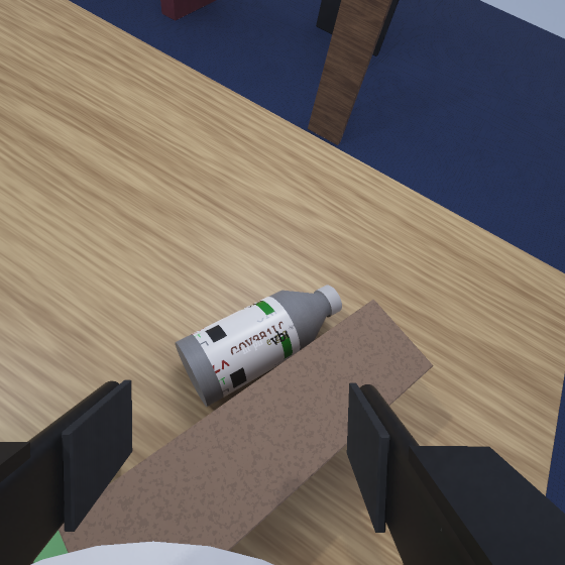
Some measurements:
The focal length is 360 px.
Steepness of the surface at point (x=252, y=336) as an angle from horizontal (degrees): 9
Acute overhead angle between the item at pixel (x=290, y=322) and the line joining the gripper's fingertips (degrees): 33
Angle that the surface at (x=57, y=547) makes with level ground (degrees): 0
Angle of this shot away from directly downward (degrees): 31
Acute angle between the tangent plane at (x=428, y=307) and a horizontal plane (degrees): 0
